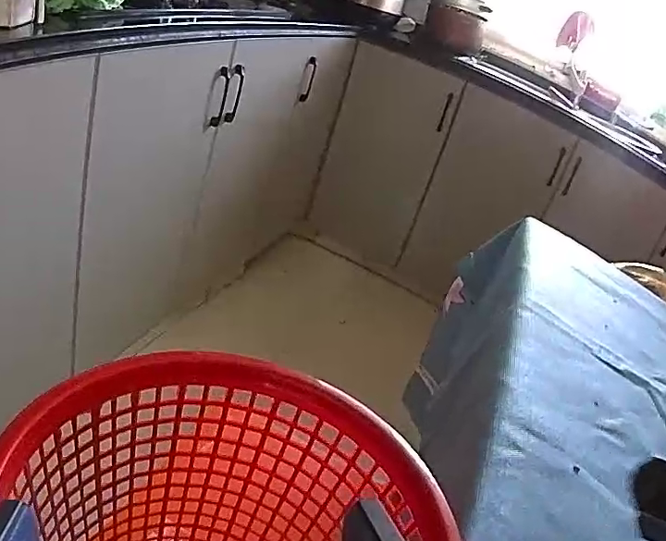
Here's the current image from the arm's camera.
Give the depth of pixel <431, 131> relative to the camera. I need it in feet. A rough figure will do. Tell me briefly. About 6 ft.
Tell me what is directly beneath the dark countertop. White cabinets with dark handles are under the dark countertop.
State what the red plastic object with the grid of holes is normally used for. It is a basket, normally used for holding or carrying things such as laundry or produce.
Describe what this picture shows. A kitchen corner with white cabinets under a dark countertop, with a red plastic basket in the foreground and a surface covered by a blue cloth on the right.
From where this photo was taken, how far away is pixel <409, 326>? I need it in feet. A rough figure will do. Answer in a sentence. I'd estimate 6 ft.
